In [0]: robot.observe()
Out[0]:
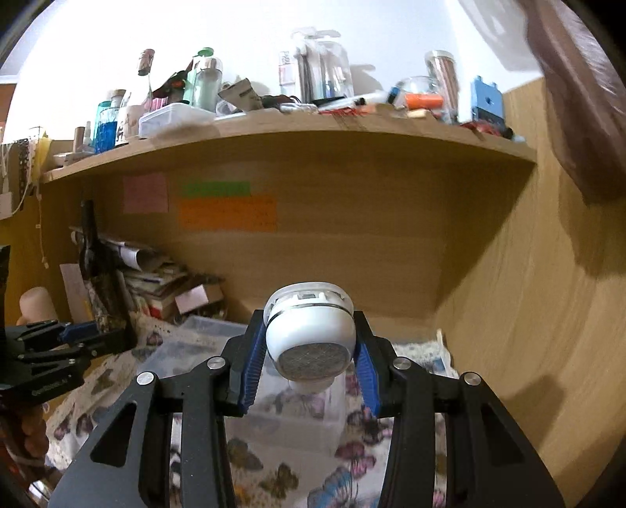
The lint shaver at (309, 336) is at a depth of three inches.
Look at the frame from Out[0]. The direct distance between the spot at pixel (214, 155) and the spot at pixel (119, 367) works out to fifteen inches.
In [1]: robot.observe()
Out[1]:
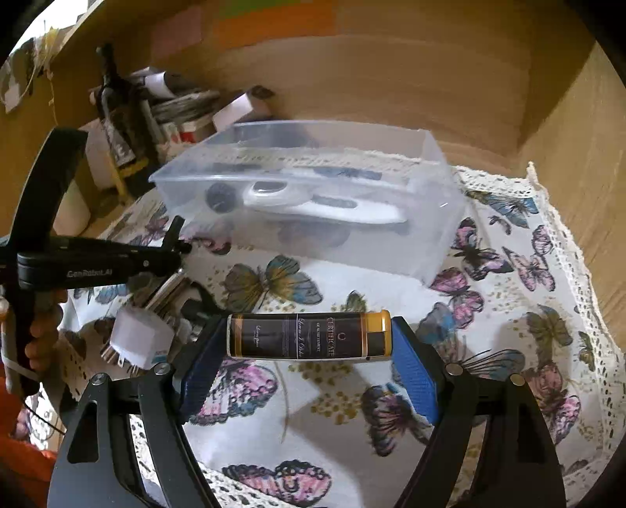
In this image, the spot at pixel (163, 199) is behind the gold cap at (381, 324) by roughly four inches.
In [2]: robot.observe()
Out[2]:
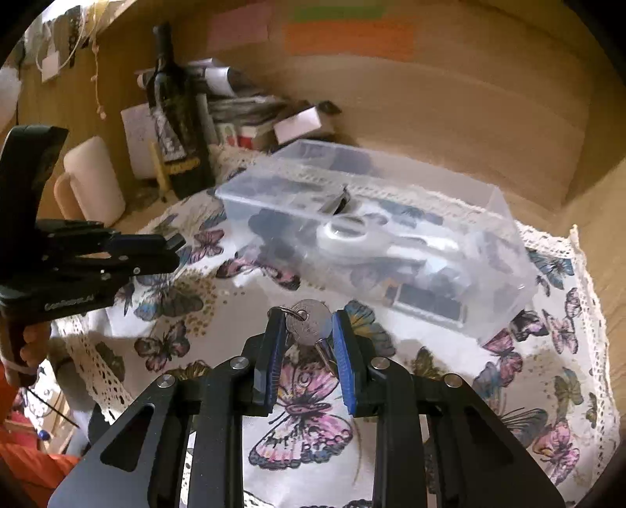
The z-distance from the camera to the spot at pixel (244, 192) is nine inches.
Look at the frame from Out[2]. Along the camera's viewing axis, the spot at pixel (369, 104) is twelve inches out.
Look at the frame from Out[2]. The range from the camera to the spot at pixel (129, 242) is six inches.
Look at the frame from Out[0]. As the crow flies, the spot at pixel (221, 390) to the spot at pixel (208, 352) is fifteen inches.
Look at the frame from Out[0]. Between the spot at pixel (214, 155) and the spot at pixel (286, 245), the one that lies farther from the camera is the spot at pixel (286, 245).
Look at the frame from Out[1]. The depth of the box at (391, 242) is six inches.
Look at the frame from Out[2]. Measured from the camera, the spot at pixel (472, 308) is six inches away.
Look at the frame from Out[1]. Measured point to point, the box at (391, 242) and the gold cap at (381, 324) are three inches apart.
